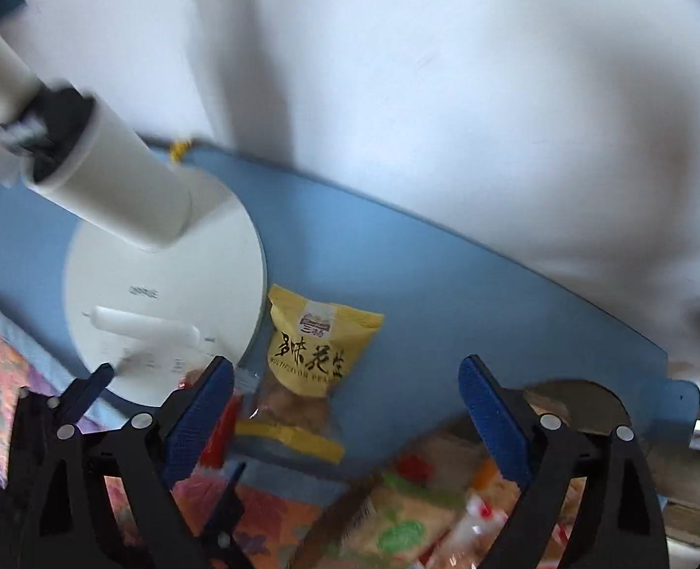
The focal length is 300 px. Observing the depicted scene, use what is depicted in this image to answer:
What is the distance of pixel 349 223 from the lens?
187 millimetres

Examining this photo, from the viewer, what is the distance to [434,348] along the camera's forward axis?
0.188 meters

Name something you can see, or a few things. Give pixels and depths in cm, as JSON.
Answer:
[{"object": "peanut packet", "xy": [318, 351], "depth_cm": 15.1}]

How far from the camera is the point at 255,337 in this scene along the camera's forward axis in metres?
0.166

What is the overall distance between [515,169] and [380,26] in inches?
3.42

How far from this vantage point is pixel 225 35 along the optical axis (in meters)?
0.086

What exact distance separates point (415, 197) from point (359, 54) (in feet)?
0.344

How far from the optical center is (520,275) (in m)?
0.203

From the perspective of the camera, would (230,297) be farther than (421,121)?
Yes

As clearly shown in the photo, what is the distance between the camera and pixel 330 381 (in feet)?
0.515

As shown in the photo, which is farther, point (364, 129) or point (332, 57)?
point (364, 129)

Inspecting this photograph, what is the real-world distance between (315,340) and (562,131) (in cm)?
14.7

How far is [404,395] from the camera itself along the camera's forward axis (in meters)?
0.181

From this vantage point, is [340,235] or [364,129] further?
[340,235]

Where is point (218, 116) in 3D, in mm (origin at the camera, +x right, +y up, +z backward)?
(-81, 104, -154)

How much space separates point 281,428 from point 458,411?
11.7 cm

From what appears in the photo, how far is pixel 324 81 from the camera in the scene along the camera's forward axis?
108mm

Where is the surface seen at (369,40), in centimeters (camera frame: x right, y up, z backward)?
(0.7, 8.4, -8.0)
